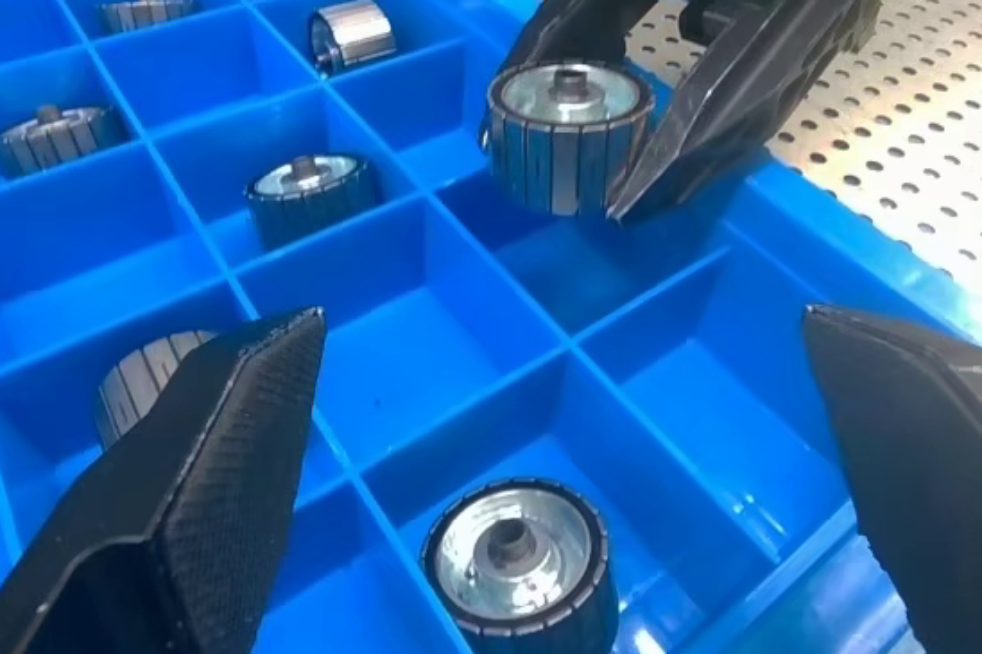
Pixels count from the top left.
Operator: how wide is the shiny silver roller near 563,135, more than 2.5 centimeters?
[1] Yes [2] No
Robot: 1
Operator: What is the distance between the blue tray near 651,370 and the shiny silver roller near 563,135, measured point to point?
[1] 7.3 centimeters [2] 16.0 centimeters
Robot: 1
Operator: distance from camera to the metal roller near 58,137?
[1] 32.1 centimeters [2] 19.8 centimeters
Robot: 2
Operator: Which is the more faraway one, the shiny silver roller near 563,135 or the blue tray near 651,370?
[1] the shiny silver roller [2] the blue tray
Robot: 2
